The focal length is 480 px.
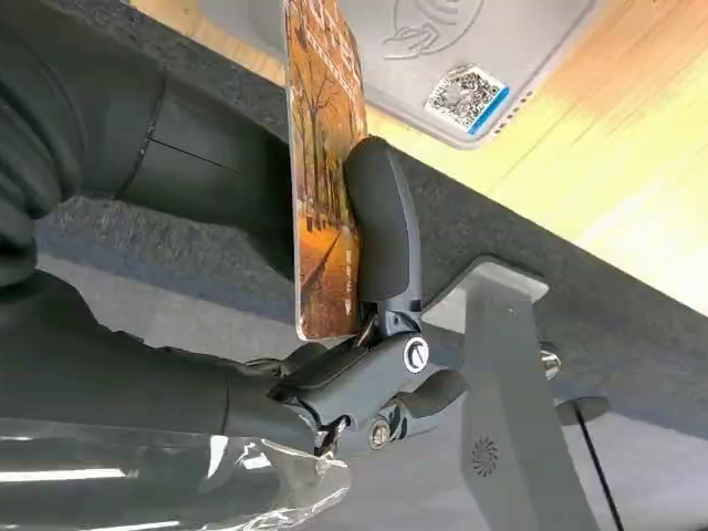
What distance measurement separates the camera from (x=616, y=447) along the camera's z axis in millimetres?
2584

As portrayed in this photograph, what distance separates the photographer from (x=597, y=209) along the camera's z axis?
0.837ft

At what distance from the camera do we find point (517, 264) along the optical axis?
1.406 m

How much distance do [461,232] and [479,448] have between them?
21.99 inches

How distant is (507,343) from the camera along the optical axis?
4.316 feet

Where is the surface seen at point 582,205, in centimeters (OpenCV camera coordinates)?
(12.3, -3.2, 25.3)

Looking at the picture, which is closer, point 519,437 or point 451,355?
point 519,437

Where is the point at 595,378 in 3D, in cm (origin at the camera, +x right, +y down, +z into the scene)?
(102.1, 47.9, 197.8)

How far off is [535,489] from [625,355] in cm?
105.0

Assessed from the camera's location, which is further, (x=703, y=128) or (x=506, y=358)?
(x=506, y=358)

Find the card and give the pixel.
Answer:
(324,178)

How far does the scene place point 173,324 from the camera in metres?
1.521

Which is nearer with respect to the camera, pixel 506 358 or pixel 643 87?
pixel 643 87

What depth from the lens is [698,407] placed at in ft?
7.455

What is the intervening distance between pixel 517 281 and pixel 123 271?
1129mm

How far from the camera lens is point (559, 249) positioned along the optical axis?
1370mm

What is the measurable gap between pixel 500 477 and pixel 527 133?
42.24 inches

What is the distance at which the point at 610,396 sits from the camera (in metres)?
2.118
